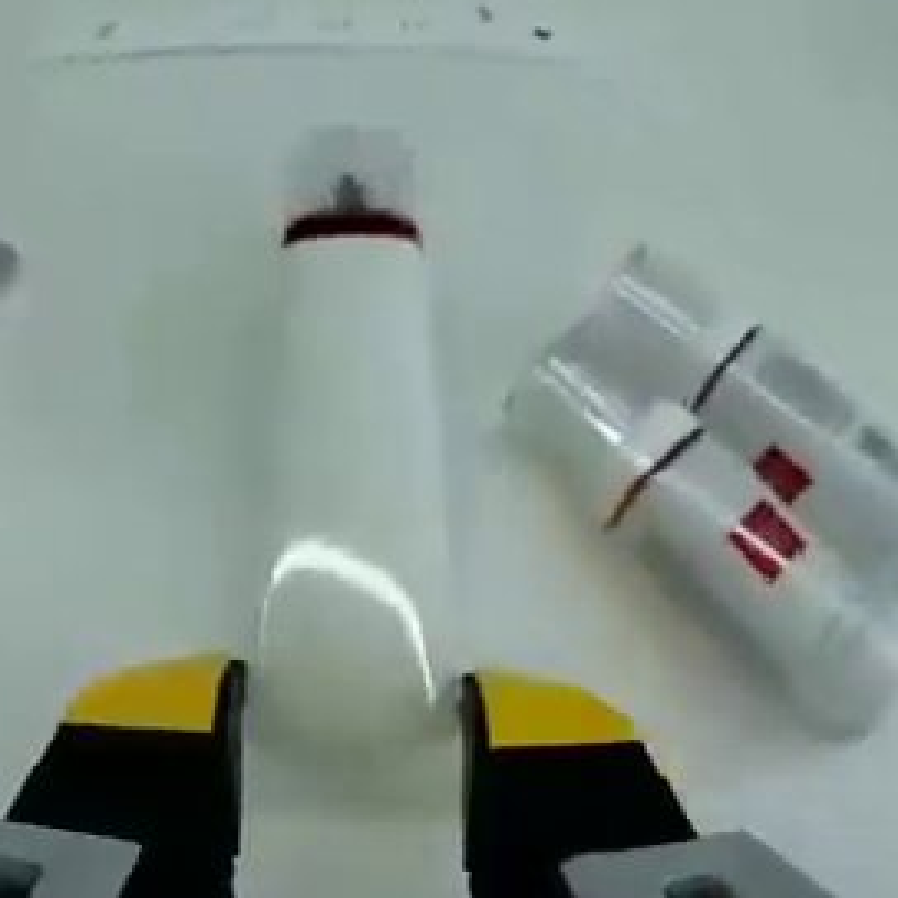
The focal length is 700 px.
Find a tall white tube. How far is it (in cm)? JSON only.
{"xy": [358, 661], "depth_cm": 11.6}
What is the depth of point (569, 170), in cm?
24.7
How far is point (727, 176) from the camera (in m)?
0.243
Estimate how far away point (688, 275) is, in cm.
17.8
